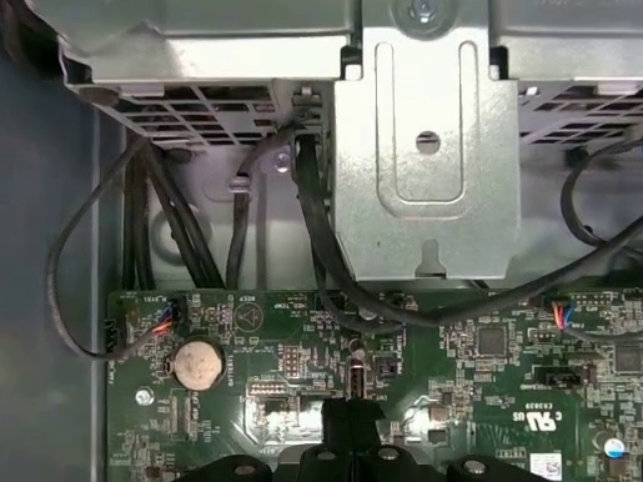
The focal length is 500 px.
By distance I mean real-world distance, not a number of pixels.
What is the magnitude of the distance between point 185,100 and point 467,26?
0.274ft

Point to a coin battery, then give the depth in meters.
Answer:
[196,366], 0.203 meters

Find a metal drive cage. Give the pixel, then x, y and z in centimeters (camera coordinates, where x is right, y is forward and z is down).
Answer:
(425, 174), at (2.7, 12.9, -1.7)

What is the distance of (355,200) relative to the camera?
0.421ft

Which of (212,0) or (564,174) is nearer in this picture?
(212,0)

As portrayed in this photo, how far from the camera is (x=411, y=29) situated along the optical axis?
129 mm

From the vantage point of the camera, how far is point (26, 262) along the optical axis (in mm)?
156

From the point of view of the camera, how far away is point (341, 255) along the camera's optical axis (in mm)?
135

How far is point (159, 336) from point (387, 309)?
102 mm

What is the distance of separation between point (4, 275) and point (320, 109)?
10.6cm

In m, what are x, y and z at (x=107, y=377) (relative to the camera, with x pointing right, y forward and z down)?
(-0.090, 0.209, 0.058)

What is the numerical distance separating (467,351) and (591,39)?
5.06 inches

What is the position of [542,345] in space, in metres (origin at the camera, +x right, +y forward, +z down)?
(0.094, 0.210, 0.044)

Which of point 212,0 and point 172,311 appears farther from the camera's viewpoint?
point 172,311

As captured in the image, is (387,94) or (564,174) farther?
(564,174)

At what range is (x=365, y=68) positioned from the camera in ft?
0.425

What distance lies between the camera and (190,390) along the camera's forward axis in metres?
0.209

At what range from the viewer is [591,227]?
22.3 cm

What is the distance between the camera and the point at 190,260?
0.218 m
